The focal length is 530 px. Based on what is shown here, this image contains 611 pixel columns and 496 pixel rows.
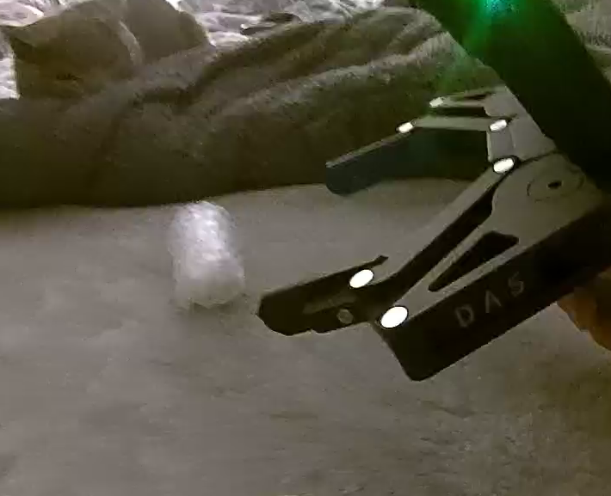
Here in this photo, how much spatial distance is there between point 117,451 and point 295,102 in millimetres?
264

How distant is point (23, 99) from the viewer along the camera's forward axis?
35.4 centimetres

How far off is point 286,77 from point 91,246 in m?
0.22

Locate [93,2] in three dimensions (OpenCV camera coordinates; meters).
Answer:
(-0.166, -0.215, 0.385)

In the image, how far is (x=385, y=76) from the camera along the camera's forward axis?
353mm

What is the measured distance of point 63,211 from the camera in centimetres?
35.9

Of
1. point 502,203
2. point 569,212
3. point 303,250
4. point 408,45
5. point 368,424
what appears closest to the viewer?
point 569,212

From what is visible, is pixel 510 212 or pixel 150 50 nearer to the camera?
pixel 510 212

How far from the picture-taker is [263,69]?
17.52 inches

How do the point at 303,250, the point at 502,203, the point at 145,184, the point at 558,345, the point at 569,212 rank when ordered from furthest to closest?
the point at 145,184 > the point at 303,250 > the point at 558,345 > the point at 502,203 > the point at 569,212

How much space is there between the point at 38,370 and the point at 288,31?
0.39m

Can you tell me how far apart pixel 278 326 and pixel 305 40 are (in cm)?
38.1

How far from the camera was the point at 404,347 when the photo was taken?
128 millimetres

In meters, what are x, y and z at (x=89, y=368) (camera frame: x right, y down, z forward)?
(-0.096, 0.052, 0.218)

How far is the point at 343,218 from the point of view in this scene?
1.069 ft

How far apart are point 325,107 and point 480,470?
25.9 cm

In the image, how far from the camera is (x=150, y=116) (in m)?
0.36

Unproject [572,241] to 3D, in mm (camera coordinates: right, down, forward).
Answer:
(67, -5, 122)

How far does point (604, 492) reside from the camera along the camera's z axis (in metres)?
0.16

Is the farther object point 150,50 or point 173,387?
point 150,50

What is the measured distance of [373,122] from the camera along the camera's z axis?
0.35 meters

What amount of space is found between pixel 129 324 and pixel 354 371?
0.362 ft

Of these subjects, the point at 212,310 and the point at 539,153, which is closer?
the point at 539,153
